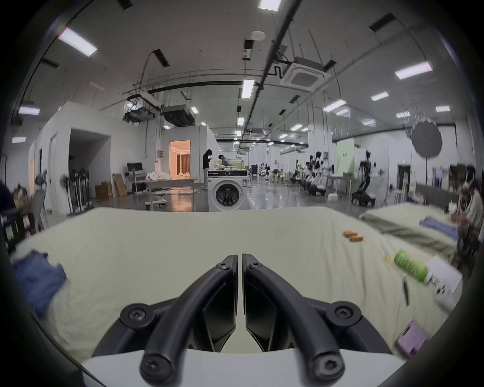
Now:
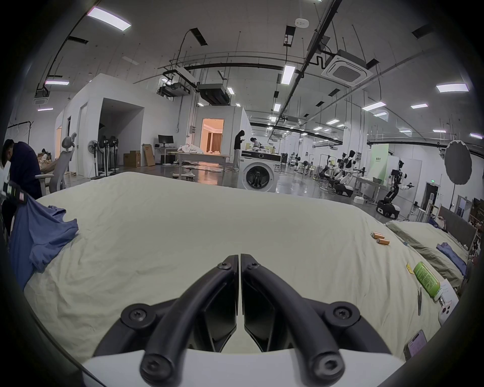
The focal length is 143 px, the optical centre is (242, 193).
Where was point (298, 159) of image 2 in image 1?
[268, 168]
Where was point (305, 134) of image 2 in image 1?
[272, 143]
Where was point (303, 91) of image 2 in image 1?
[265, 102]
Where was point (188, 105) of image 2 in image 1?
[154, 129]
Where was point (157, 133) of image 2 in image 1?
[125, 162]
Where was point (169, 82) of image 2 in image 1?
[134, 107]
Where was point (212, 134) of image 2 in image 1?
[181, 155]
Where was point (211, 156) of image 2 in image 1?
[179, 180]
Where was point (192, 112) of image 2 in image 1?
[158, 136]
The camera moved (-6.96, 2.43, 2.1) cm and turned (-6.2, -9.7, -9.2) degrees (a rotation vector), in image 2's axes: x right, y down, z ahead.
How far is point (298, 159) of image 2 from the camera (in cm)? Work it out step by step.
Match in image 1: (268, 168)
Lens distortion: small
Without the rotation = (268, 168) rotated by (6.2, 9.7, 9.2) degrees = (300, 157)
Parallax in x = 300 − 298 = 2 px, too small to triangulate
Depth ≈ 737.1 cm
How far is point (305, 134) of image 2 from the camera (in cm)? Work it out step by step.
Match in image 1: (272, 143)
Lens distortion: too large to triangulate
Depth ≈ 727.5 cm
